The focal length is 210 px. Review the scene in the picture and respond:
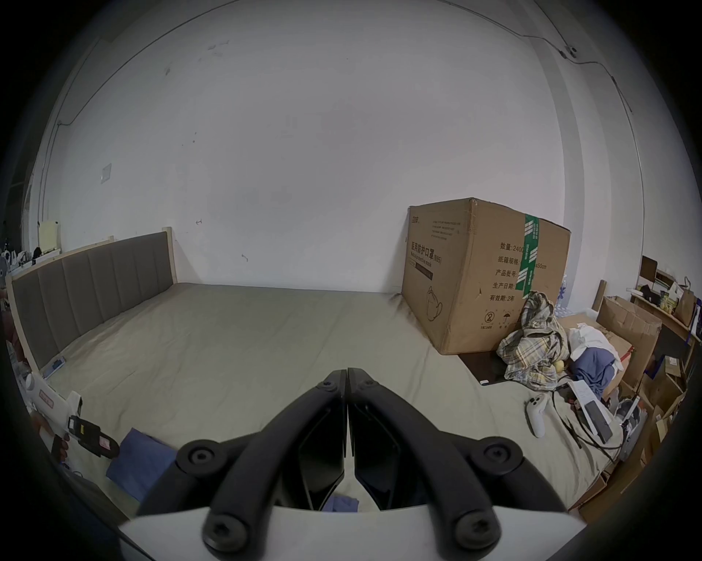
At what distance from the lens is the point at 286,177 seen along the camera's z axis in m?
0.989

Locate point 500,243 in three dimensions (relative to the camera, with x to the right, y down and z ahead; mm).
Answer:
(446, -112, 513)

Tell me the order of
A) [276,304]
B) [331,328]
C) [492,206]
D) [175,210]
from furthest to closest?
[175,210] → [276,304] → [331,328] → [492,206]

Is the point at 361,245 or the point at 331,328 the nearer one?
the point at 331,328

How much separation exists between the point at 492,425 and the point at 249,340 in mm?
745

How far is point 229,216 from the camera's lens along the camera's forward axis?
1.044 metres

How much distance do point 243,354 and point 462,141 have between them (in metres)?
1.458

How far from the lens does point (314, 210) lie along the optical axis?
1.046 m

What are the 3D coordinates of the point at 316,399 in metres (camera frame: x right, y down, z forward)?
(-0.014, 0.048, 0.075)

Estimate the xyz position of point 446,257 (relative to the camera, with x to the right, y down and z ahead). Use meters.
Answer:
(0.319, -0.080, 0.651)

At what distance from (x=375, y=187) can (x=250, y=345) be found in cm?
92.7

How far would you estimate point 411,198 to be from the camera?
1027mm

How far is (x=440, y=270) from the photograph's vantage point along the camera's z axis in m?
0.697

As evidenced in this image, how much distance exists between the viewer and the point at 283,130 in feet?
2.971

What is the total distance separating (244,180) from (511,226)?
1.260 m

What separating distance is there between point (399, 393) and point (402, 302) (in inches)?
25.39

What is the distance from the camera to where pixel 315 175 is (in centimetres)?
99.0

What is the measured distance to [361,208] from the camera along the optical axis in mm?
1045

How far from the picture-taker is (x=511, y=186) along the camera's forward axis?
973mm

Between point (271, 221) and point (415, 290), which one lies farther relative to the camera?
point (271, 221)

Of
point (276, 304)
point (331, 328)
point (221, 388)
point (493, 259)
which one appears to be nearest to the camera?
point (221, 388)

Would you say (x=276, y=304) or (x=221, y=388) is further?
(x=276, y=304)

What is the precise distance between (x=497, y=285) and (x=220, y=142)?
1.546m
